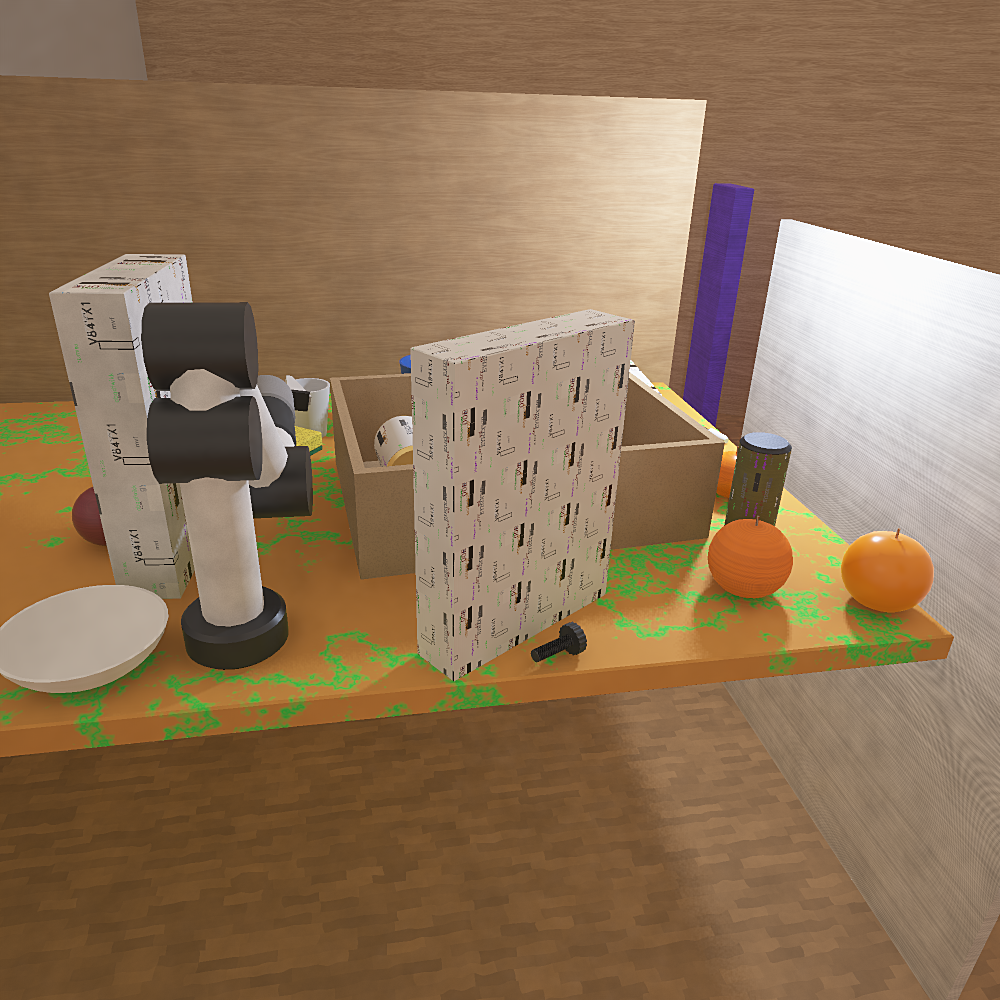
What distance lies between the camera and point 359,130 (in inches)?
44.99

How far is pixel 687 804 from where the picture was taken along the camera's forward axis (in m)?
1.37

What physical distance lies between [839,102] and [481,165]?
1.98 meters

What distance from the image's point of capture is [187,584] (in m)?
0.78

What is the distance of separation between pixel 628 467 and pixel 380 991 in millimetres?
805

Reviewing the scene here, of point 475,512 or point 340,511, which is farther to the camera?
point 340,511

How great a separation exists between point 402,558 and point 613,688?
25.4 cm

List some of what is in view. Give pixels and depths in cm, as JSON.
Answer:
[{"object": "bolt", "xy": [566, 642], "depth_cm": 69.2}, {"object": "bowl", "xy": [81, 638], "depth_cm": 69.8}]

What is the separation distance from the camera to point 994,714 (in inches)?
36.99

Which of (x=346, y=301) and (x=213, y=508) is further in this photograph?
(x=346, y=301)

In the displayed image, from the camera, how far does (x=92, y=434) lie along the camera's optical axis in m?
0.68

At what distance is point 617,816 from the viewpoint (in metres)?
1.34

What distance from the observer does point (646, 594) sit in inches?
31.30

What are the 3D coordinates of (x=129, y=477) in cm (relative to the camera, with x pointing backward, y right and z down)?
(-70.2, -33.4, -2.0)

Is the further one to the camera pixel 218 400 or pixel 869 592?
pixel 869 592

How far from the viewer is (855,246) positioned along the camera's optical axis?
1147mm

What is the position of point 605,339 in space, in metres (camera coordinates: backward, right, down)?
(-0.646, 0.087, -0.133)

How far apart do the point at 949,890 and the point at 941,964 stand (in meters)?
0.11
